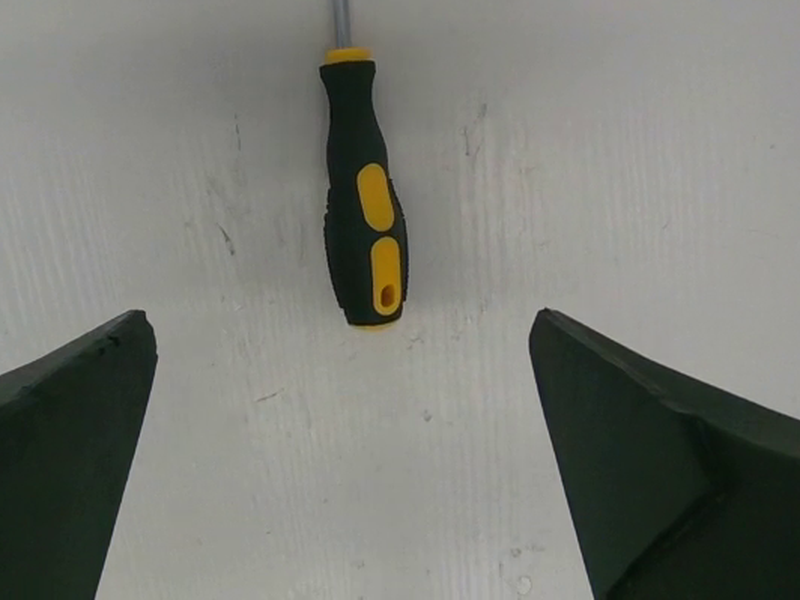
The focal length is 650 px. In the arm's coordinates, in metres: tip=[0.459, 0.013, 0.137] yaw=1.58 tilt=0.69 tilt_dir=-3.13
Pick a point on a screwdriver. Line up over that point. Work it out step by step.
Screwdriver: at (364, 230)
Going straight down, the gripper lands at: (348, 251)
Error right in the picture ≈ 0.006 m
Error up in the picture ≈ 0.007 m
Picture right, in the arm's axes = (cos(yaw), sin(yaw)) = (cos(1.58), sin(1.58)) = (-0.009, 1.000)
Picture up, in the arm's axes = (-sin(yaw), cos(yaw)) = (-1.000, -0.009)
Move = error right × picture right + error up × picture up = 0.006 × (-0.009, 1.000) + 0.007 × (-1.000, -0.009) = (-0.007, 0.006) m
Target = tip + move = (0.459, 0.013) + (-0.007, 0.006) = (0.452, 0.019) m
Length of the move = √((-0.007)² + 0.006²) = 0.009 m
Already lined up (within 0.02 m)? 0.009 < 0.02, so yes
